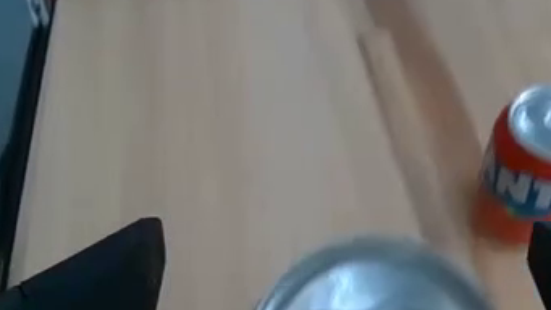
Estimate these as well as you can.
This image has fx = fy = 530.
Query: Can you tell me which is farther away, the point at 356,168 or the point at 401,58?
Result: the point at 401,58
Query: Can you see whether the point at 453,46 or the point at 63,47 is farther from the camera?
Result: the point at 453,46
Query: What's the range from the camera to the point at 323,79? [meters]
Result: approximately 0.305 m
Query: How far away does the point at 333,228 sit from the point where this was shot? [meters]
Result: approximately 0.253 m
Query: How far into the scene is the point at 277,44, counting from the camera? [meters]
Result: approximately 0.328 m
Query: How far is the point at 63,47 to the point at 277,44? [meters]
Result: approximately 0.144 m
